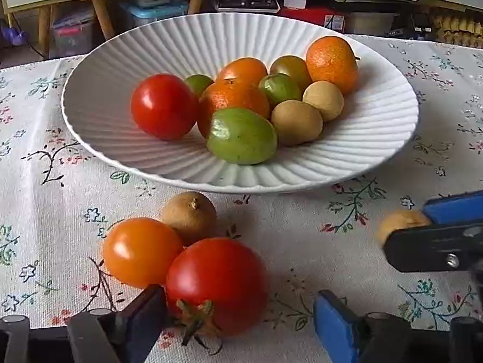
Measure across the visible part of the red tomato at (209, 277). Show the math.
Physical size ≈ 3.7 cm
Endpoints: (173, 260), (265, 305)
Size in pixels = √((265 - 173)² + (305 - 260)²) = 102 px
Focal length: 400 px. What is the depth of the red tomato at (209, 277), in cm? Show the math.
Distance from the camera = focal length · physical size / size in pixels = 400 · 3.7 / 102 = 14.5 cm
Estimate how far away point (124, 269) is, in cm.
15.3
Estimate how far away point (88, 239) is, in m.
0.185
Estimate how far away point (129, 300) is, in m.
0.162
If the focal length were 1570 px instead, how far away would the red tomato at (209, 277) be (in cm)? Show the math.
Distance from the camera = focal length · physical size / size in pixels = 1570 · 3.7 / 102 = 57.0 cm
